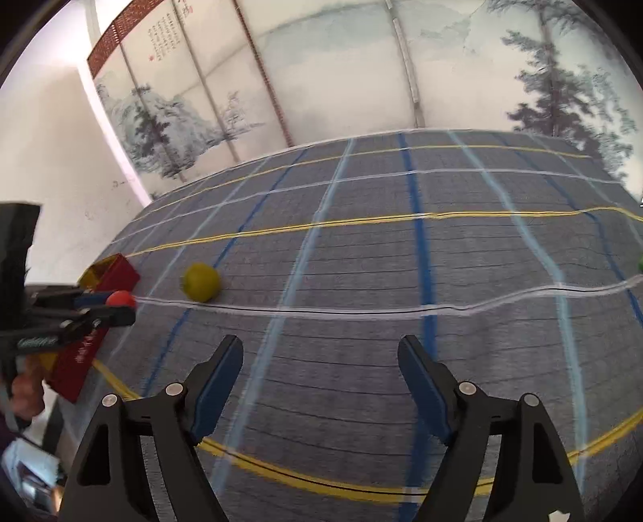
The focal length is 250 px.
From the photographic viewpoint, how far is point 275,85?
0.701 metres

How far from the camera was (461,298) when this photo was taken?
0.141 m

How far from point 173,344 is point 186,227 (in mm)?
260

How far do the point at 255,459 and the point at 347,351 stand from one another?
8.5cm

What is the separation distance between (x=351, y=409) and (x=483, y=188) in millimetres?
259

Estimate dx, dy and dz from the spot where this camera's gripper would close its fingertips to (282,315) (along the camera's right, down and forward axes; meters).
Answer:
(-0.029, -0.005, 0.048)

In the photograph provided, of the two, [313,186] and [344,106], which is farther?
[344,106]

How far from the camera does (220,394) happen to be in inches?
3.05

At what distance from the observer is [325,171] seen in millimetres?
360

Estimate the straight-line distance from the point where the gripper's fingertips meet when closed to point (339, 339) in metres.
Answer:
0.024

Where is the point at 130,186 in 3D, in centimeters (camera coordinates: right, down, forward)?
(-151.9, -68.1, 145.3)

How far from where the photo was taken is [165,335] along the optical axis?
0.643 ft

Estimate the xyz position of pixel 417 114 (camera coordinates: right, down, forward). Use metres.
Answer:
(0.324, -0.523, 0.652)

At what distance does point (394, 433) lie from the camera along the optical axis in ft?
0.324

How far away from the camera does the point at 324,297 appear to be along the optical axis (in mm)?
178

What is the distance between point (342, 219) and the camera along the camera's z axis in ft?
0.805

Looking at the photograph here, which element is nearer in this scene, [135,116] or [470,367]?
[470,367]

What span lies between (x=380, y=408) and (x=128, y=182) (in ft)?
7.193

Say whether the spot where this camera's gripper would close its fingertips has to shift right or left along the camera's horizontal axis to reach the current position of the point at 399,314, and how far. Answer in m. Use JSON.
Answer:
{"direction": "right", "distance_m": 0.049}

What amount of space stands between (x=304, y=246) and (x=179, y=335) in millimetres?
143

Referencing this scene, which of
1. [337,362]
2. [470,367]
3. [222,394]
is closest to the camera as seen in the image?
[222,394]

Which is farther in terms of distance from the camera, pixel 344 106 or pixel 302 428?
pixel 344 106

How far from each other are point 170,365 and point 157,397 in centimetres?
13.3

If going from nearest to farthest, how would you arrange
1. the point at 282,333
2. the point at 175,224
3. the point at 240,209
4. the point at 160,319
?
the point at 282,333
the point at 160,319
the point at 240,209
the point at 175,224

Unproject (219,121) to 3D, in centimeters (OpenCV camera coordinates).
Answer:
(-52.5, -78.6, 103.3)

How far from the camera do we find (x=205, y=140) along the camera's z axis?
3.722 feet

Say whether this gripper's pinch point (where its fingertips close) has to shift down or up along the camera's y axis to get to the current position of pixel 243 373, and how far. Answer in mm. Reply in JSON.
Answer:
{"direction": "down", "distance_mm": 31}
